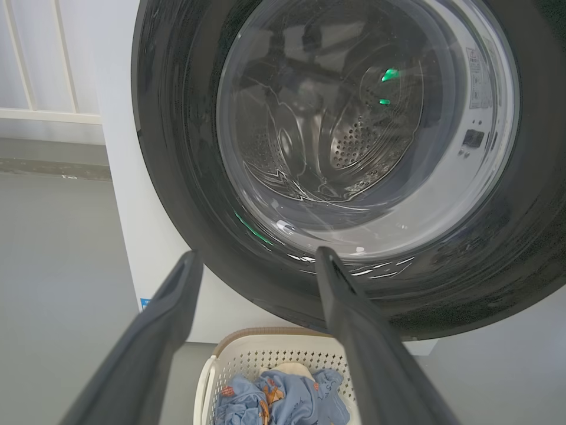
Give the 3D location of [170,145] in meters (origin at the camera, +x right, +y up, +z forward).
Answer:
(-0.129, 0.077, 0.329)

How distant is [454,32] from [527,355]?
0.685 m

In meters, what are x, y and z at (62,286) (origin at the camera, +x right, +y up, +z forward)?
(-0.500, -0.169, 0.639)

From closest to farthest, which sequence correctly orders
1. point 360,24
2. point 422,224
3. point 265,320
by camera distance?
point 360,24 < point 422,224 < point 265,320

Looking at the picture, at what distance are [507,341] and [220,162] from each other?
73.7 cm

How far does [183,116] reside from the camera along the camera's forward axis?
0.321 meters

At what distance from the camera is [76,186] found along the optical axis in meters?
0.982

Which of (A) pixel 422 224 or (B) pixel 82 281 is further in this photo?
(B) pixel 82 281

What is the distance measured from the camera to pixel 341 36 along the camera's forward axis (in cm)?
32.9

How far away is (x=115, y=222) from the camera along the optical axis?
84.1 cm

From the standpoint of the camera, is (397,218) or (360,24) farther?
(397,218)

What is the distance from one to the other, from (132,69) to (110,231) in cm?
66.3

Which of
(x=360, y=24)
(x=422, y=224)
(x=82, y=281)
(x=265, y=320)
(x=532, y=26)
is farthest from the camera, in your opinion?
(x=82, y=281)

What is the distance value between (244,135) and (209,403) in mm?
353

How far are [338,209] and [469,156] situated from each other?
0.590 ft

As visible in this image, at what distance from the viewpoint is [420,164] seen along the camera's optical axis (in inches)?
15.99

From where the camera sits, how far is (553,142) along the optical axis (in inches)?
11.99

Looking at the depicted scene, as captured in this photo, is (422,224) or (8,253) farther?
(8,253)

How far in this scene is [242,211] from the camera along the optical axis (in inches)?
15.41

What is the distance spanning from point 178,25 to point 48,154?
38.13 inches

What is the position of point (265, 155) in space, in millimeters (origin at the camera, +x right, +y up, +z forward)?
(-24, 77, 399)

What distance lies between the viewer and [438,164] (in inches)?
15.69

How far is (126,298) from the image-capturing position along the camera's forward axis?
0.630m
